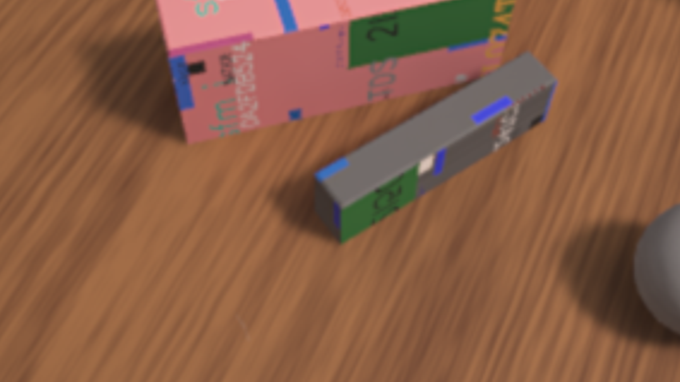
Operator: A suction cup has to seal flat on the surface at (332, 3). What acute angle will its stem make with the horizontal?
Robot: about 90°
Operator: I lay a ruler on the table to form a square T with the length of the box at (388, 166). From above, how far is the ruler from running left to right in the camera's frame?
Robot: about 54°
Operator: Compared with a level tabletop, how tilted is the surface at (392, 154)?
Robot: about 0°
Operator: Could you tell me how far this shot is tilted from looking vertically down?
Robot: about 30°
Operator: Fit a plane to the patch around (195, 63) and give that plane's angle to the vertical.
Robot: about 1°
